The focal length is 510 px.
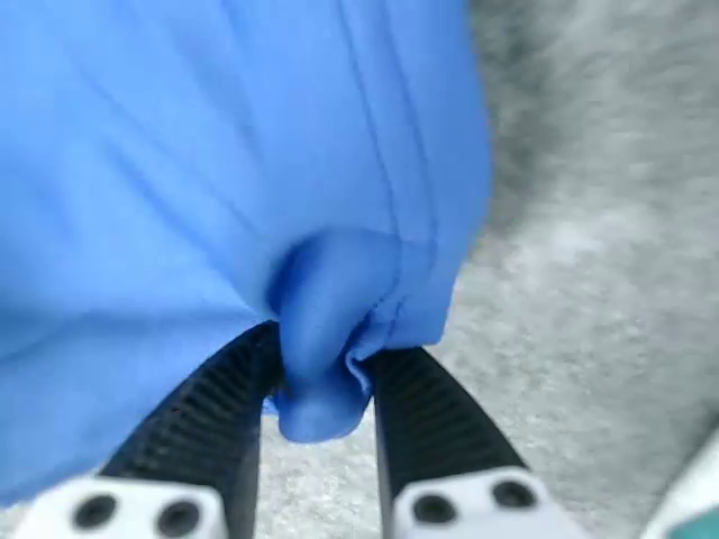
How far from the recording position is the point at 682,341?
14.2cm

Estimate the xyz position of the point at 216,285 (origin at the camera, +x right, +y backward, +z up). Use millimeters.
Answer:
(-36, -133, -6)

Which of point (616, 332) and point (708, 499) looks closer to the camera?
point (616, 332)

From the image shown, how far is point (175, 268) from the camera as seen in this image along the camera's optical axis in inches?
5.19

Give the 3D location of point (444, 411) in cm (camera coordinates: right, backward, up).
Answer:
(1.7, -9.3, -2.7)

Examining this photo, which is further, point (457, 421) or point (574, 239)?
point (574, 239)

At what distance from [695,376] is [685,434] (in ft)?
0.086

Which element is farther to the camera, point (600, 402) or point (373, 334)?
point (600, 402)

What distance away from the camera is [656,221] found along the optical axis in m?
0.121

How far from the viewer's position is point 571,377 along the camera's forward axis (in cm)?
15.1

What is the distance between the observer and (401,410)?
0.095 m

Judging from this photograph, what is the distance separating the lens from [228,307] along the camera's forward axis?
136 mm

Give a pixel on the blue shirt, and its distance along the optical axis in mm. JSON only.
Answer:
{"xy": [203, 191], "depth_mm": 119}

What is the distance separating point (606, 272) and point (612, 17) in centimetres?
6.1

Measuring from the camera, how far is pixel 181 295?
5.36 inches

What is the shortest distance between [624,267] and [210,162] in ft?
0.341

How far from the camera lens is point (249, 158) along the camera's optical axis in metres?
0.113

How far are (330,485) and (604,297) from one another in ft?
0.384
